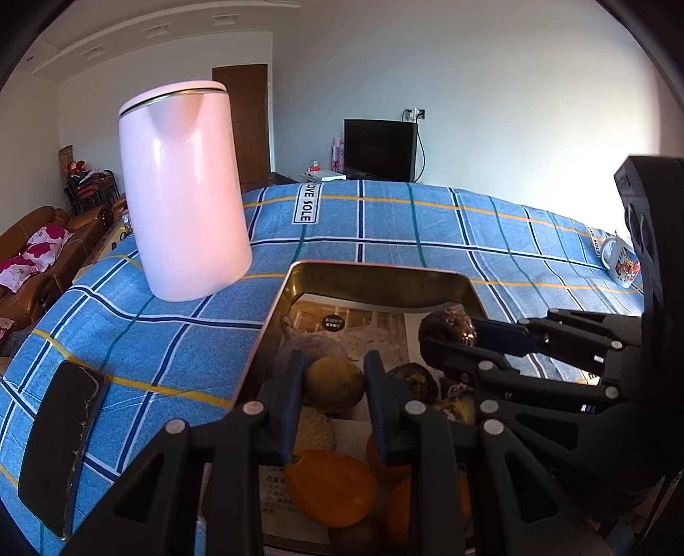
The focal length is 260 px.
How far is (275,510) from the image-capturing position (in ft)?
0.33

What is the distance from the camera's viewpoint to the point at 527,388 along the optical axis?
0.240ft

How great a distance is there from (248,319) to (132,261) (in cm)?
20.6

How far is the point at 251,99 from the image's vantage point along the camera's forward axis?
125.50 inches

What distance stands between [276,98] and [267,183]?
1.45m

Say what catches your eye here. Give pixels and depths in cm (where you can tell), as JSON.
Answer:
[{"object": "pink kettle", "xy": [184, 192], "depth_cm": 19.5}, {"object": "gold metal tin", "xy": [376, 278], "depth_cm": 21.9}, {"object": "yellow-brown round fruit", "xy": [334, 383], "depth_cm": 10.1}, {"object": "mug", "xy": [620, 263]}, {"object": "dark brown fruit", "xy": [447, 327], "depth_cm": 13.2}, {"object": "black phone", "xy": [60, 444]}]

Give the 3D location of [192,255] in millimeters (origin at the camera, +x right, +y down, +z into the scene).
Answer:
(-140, -37, 227)

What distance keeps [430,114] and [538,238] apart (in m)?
1.44

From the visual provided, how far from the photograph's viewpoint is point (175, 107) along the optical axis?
0.471 ft

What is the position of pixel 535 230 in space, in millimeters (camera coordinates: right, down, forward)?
(359, -111, 356)

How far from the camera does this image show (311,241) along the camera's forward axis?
33.6 centimetres

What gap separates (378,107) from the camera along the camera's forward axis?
1656mm

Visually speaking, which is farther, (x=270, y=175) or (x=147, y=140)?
(x=270, y=175)

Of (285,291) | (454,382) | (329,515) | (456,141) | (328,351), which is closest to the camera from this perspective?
(329,515)

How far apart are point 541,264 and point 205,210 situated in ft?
1.52

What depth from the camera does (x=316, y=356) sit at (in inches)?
5.23

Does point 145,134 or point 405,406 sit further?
point 145,134

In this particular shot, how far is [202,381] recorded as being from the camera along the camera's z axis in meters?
0.16
